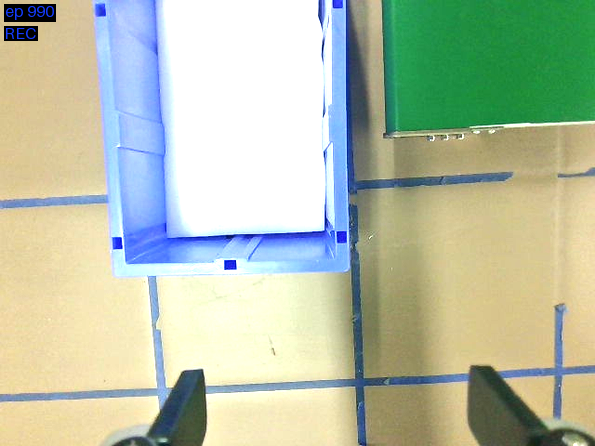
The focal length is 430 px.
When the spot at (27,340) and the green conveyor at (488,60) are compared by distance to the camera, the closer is the green conveyor at (488,60).
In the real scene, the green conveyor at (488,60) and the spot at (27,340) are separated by 605 millimetres, point to point.
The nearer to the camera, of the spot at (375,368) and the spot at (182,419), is the spot at (182,419).
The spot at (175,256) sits 398 millimetres from the camera.
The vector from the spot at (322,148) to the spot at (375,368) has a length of 270 millimetres.
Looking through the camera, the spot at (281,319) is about 513 millimetres away.
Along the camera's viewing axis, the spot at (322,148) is 454 millimetres out.
